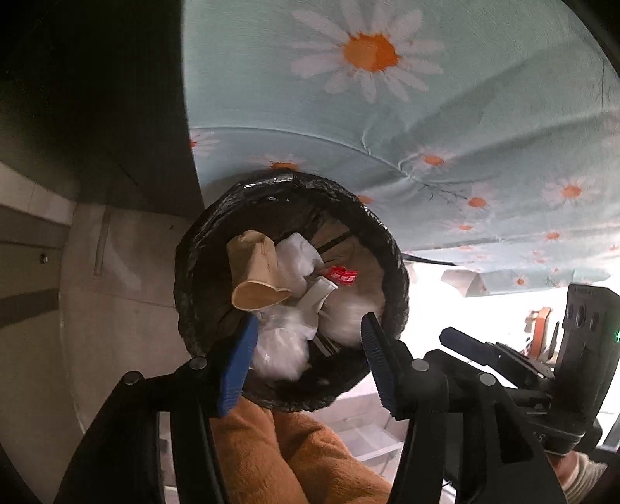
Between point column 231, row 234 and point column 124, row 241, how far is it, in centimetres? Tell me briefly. From point column 124, row 241 to point column 231, row 234 it is 56.0 centimetres.
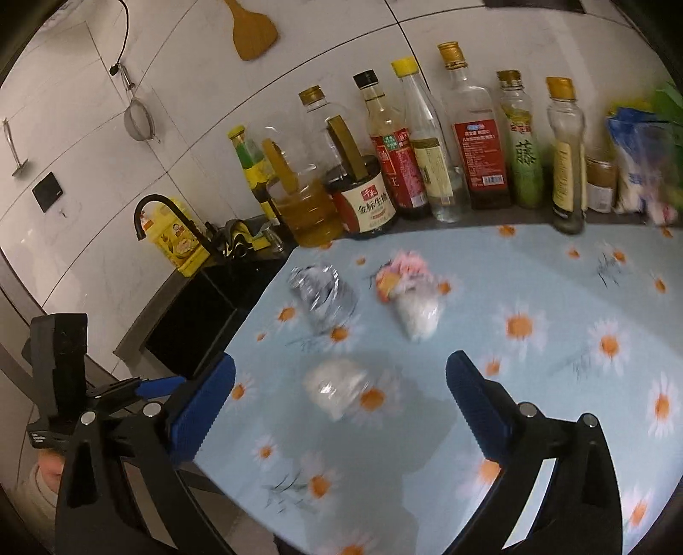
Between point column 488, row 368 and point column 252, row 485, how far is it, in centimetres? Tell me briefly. From point column 252, row 485 to point column 488, row 368 it is 26.5 centimetres.
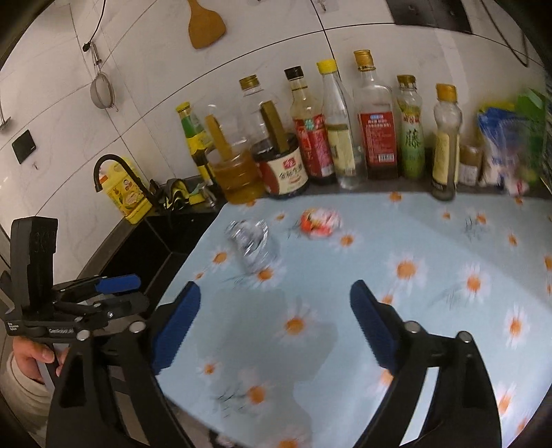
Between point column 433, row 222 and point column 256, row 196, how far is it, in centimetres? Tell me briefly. From point column 256, row 196 to point column 433, row 222 it is 37.3 centimetres.
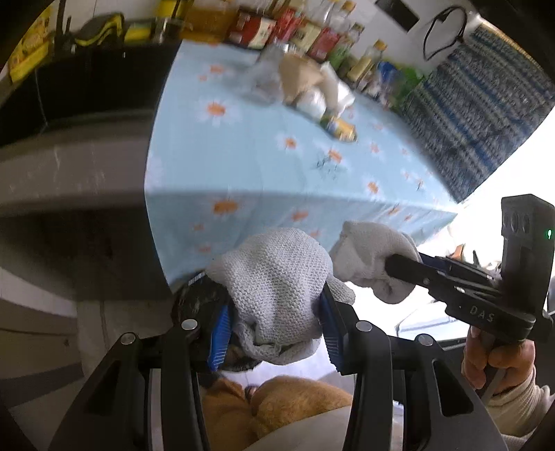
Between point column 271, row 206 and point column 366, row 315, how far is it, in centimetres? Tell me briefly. From point column 366, row 315 to point column 271, row 206 it is 128.5 centimetres.
